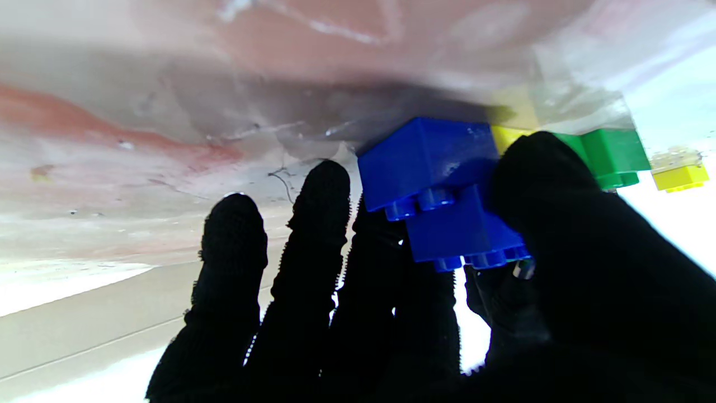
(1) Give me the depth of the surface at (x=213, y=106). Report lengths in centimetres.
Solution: 6.1 cm
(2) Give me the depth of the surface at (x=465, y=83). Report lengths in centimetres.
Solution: 7.0 cm
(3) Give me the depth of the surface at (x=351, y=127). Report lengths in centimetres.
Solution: 8.2 cm
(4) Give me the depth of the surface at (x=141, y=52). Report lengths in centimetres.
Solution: 4.5 cm
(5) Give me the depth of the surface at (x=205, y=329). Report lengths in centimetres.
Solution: 9.0 cm
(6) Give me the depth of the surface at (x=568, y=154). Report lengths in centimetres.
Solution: 7.1 cm
